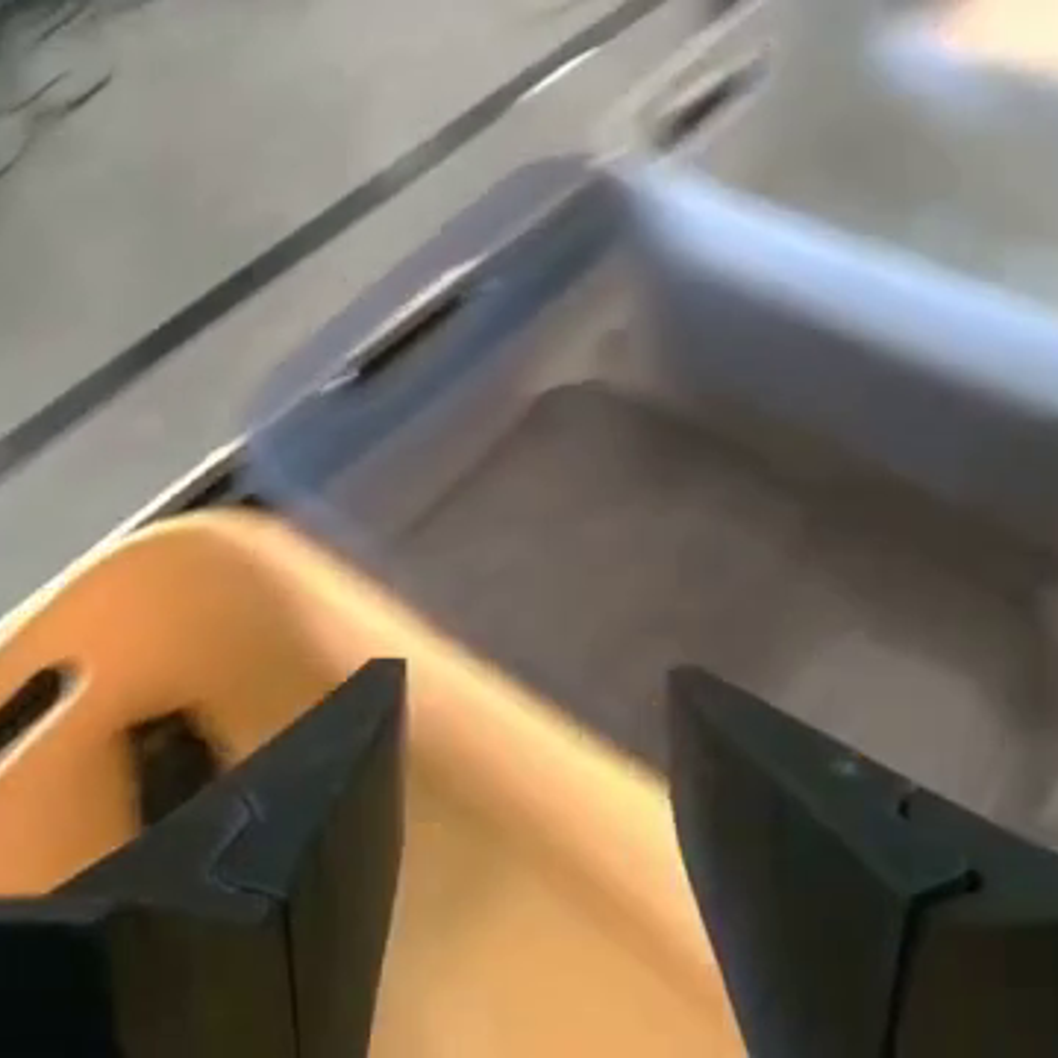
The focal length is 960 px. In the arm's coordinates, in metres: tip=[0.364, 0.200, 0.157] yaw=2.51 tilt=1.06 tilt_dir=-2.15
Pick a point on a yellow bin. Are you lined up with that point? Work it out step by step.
Yellow bin: at (89, 780)
Where the gripper would land if lowered straight down: (560, 1021)
Error right in the image ≈ -0.110 m
Error up in the image ≈ 0.049 m
Image right, in the arm's axes = (cos(yaw), sin(yaw)) = (cos(2.51), sin(2.51)) = (-0.807, 0.590)
Image up, in the arm's axes = (-sin(yaw), cos(yaw)) = (-0.590, -0.807)
Move = error right · image right + error up · image up = -0.110 · (-0.807, 0.590) + 0.049 · (-0.590, -0.807) = (0.060, -0.104) m
Target = tip + move = (0.364, 0.200) + (0.060, -0.104) = (0.424, 0.096) m
Length of the move = √(0.060² + (-0.104)²) = 0.120 m
Lined up (within 0.02 m)? 0.120 ≥ 0.02, so no
